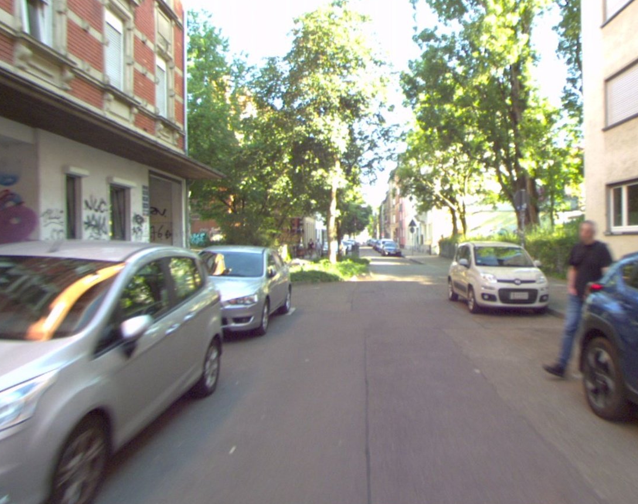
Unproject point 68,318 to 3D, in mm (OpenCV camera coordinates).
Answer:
(-2094, 569, 4891)

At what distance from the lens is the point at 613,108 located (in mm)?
12897

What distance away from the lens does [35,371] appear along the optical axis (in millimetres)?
3345

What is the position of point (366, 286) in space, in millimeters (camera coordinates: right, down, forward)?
(1789, 1196, 18581)

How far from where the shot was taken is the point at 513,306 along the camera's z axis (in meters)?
10.4

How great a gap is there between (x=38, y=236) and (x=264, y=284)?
390 cm

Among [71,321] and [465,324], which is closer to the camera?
[71,321]

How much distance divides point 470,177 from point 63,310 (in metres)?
37.9

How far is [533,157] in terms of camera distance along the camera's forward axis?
69.4ft

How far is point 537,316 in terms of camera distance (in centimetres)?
1088

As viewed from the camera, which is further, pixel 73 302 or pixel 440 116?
pixel 440 116

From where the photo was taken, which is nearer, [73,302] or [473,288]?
[73,302]

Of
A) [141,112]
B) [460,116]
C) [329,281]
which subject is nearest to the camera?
[141,112]

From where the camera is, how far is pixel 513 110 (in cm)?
2476

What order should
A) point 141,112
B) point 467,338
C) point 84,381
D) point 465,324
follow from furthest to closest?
point 141,112, point 465,324, point 467,338, point 84,381

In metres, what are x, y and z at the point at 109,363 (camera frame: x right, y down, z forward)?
(-1.34, 0.73, 3.72)

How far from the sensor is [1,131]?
29.5 ft

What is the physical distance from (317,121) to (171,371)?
17.0 metres

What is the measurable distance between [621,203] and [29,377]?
49.6 ft

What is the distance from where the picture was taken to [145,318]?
14.8ft

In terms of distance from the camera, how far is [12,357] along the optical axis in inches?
139

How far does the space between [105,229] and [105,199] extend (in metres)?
0.65

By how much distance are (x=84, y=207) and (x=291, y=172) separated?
13.4 m
